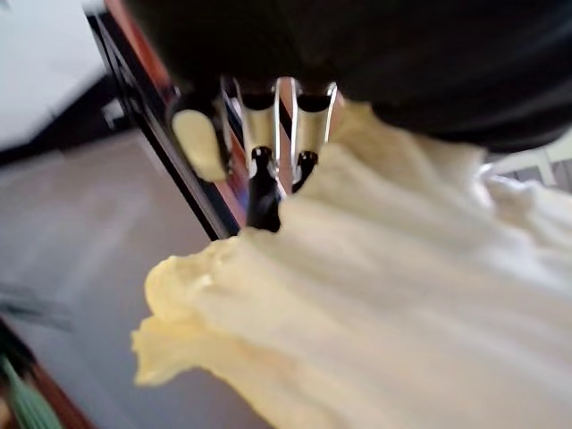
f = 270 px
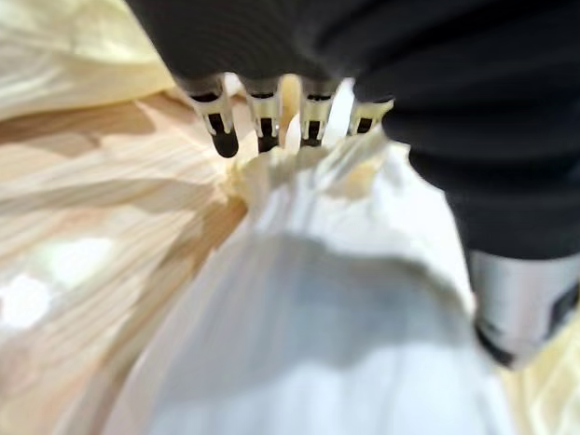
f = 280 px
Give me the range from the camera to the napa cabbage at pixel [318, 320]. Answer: approximately 11.3 centimeters
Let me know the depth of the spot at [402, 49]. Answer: approximately 5.5 centimeters
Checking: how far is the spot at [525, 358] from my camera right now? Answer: approximately 8.9 centimeters
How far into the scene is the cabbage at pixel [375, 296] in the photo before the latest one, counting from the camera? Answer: approximately 6.9 centimeters
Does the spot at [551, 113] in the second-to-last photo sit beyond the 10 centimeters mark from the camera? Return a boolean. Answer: false
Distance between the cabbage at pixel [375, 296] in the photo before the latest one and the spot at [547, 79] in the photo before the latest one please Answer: approximately 5.4 centimeters
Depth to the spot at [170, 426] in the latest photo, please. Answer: approximately 9.7 centimeters
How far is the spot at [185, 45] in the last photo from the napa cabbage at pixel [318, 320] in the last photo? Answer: approximately 10.1 centimeters
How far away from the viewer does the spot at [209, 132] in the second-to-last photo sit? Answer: approximately 9.0 centimeters
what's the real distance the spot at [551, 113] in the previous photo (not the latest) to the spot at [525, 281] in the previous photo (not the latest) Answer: approximately 3.7 centimeters
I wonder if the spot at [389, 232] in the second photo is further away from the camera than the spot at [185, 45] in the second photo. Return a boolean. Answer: true
